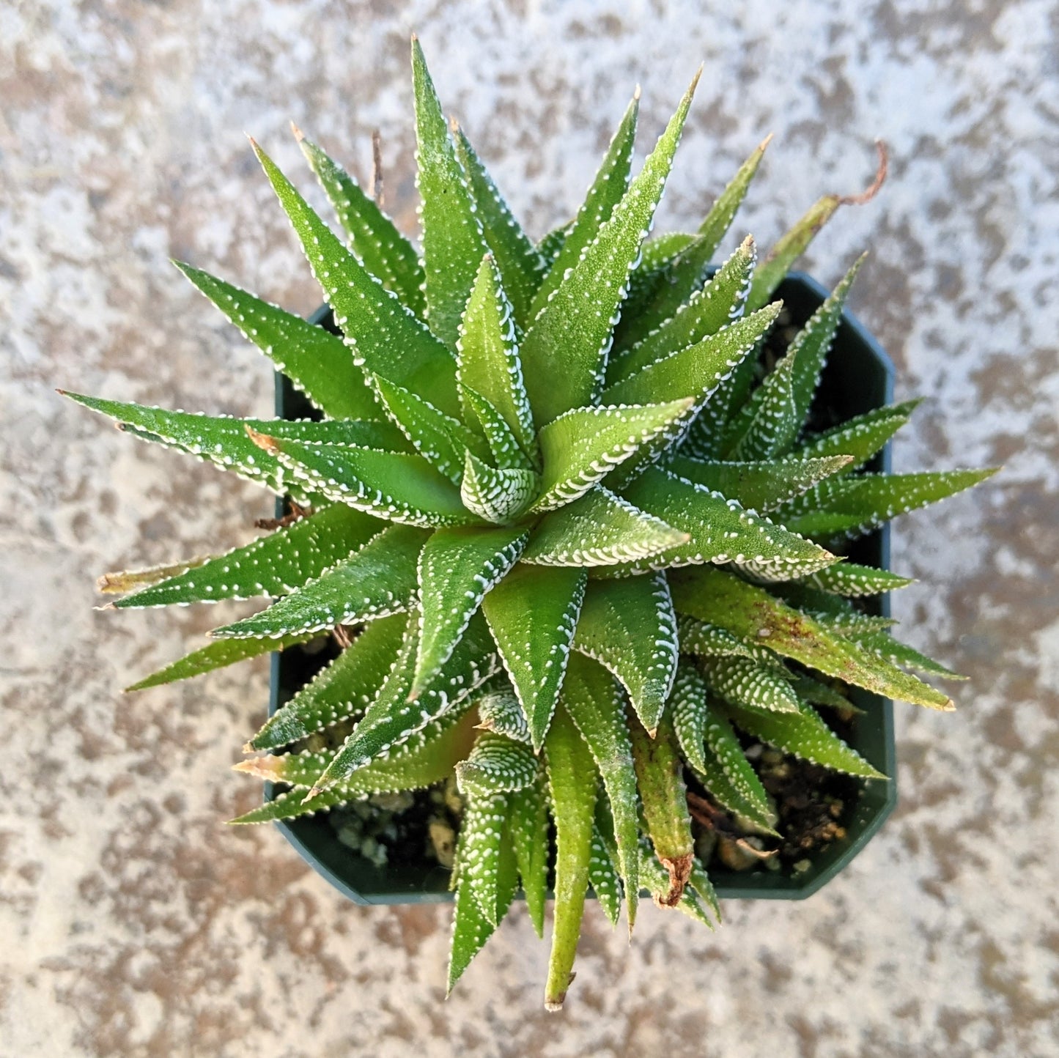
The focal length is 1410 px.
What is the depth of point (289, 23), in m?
0.28
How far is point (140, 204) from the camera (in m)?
0.28
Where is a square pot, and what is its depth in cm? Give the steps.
Location: (871, 730)
Endpoints: (328, 878), (887, 467)
Size in the image = √((887 − 328)² + (878 − 467)²) = 694 px
Real size ≈ 11.2 cm
Depth = focal length × real size / size in the image = 1410 × 11.2 / 694 = 22.8 cm
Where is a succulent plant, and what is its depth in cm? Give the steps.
Location: (550, 530)
Endpoints: (416, 47), (668, 900)
Size in the image = √((668 − 416)² + (900 − 47)²) = 889 px
Real size ≈ 11.2 cm
Depth = focal length × real size / size in the image = 1410 × 11.2 / 889 = 17.8 cm
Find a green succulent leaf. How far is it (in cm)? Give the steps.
Location: (595, 291)
Endpoints: (538, 422), (697, 75)
Size in the image = √((697 − 538)² + (422 − 75)²) = 382 px
Real size ≈ 4.6 cm
Depth = focal length × real size / size in the image = 1410 × 4.6 / 382 = 17.0 cm
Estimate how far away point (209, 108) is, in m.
0.28
